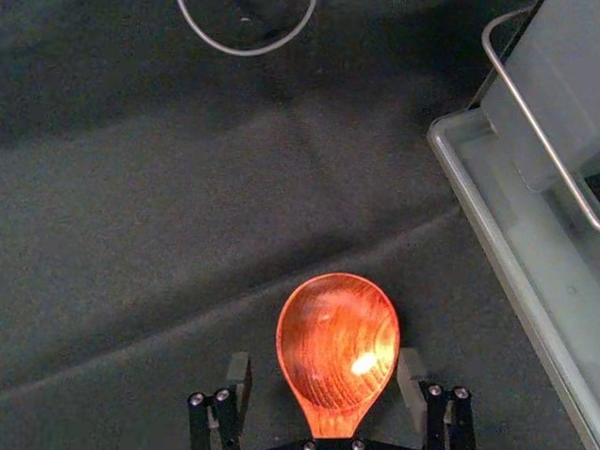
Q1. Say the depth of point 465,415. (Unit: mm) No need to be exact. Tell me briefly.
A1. Estimated at 124 mm.

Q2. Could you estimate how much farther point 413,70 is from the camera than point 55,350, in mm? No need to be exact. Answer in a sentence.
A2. It's 52 mm farther away.

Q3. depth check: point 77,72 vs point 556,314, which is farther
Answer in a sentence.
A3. Point 77,72 is farther.

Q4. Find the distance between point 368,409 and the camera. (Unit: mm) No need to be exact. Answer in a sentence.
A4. It's roughly 179 mm from the lens.

